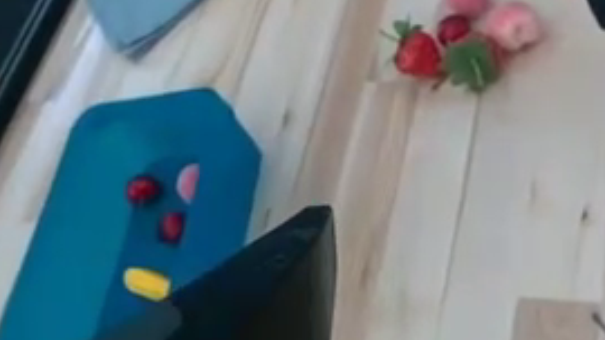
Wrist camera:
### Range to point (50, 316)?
51 centimetres

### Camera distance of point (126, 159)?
57 centimetres

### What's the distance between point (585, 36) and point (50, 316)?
39 centimetres

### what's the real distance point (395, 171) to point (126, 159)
21 centimetres

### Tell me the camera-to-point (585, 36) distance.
45 centimetres

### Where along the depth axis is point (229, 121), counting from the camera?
50 centimetres

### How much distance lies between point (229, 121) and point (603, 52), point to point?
25 centimetres

